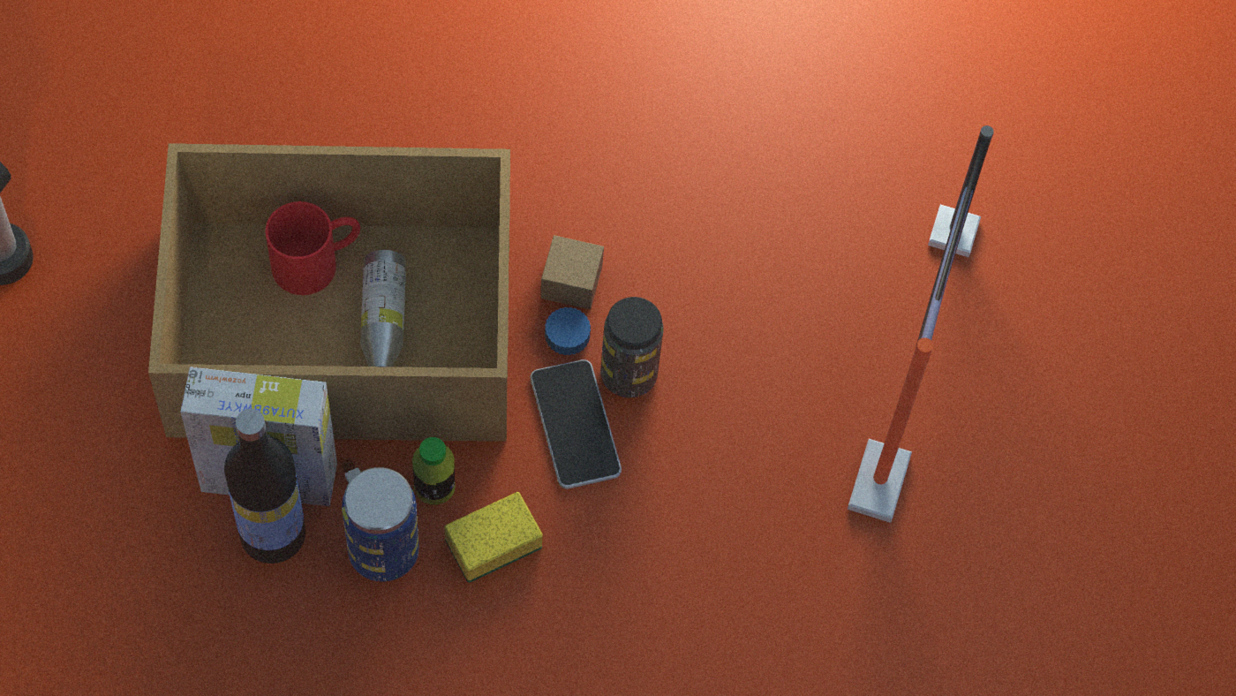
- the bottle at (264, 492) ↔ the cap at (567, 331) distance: 0.47 m.
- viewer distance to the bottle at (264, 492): 2.70 m.
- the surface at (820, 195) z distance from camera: 3.13 m.
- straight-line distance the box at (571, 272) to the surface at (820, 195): 0.35 m.
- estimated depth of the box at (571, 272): 3.00 m.
